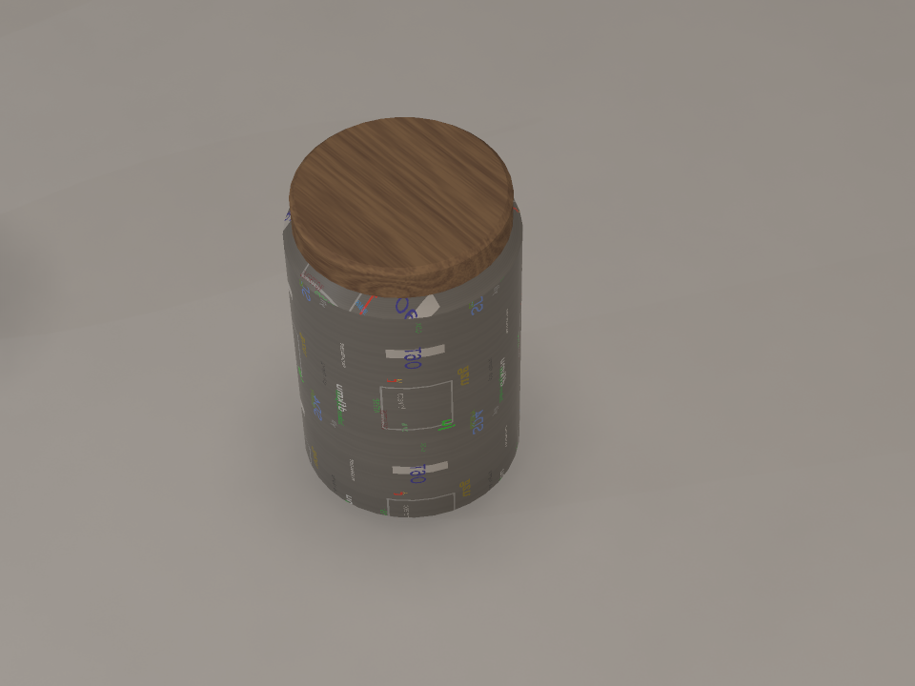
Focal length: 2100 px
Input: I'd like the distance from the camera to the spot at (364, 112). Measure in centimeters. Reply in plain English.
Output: The camera is 96.4 cm from the spot at (364, 112).
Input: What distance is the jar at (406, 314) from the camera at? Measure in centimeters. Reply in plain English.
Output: The camera is 71.9 cm from the jar at (406, 314).
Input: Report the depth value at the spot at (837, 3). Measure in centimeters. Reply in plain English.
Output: Estimated at 101.1 cm.
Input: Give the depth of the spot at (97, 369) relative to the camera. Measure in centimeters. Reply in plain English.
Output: It's roughly 86.4 cm from the lens.
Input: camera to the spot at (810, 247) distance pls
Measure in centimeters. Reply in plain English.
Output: Approximately 90.5 cm.
